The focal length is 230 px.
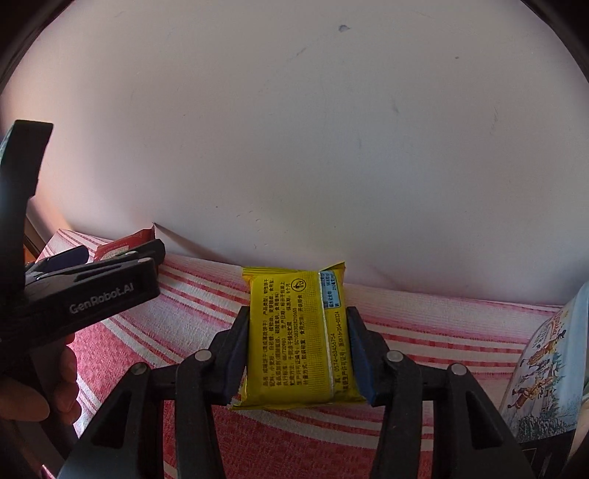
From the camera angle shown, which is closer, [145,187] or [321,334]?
[321,334]

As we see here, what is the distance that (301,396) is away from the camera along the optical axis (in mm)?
84

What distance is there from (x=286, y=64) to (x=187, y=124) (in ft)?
0.279

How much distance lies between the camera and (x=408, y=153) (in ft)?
0.360

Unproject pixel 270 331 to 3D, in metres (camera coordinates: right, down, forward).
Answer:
(-0.011, 0.038, 0.101)

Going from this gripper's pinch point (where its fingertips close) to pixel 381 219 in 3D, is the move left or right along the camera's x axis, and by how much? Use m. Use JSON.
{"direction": "right", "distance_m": 0.061}

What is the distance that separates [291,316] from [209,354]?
0.045m

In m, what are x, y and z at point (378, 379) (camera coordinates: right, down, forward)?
(0.029, 0.045, 0.066)

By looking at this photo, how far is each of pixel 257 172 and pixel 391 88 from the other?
0.105 m

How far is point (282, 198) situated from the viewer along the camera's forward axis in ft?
0.533

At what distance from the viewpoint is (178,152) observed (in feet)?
0.502

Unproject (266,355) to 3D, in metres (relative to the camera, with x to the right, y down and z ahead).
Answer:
(-0.013, 0.048, 0.094)

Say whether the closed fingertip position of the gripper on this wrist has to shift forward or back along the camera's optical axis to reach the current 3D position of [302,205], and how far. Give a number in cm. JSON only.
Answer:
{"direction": "forward", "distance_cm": 3.3}

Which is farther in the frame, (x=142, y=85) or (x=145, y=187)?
(x=145, y=187)

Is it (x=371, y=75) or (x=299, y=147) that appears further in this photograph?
(x=299, y=147)

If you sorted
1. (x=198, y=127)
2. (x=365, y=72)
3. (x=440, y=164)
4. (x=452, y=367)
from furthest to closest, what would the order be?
(x=198, y=127) → (x=440, y=164) → (x=365, y=72) → (x=452, y=367)

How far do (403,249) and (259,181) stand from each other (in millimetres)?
122

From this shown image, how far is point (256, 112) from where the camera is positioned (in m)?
0.117

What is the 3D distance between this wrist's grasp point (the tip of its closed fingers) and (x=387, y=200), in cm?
9.2

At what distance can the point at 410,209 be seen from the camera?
0.136 meters

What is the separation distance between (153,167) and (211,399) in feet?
0.651

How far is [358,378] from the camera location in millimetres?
81

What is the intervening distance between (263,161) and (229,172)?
31 mm

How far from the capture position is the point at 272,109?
114 millimetres

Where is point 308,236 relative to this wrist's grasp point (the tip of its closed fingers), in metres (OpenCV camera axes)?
(0.010, -0.048, 0.054)

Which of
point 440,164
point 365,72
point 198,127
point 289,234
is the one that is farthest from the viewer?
point 289,234

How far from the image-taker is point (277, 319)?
105 mm
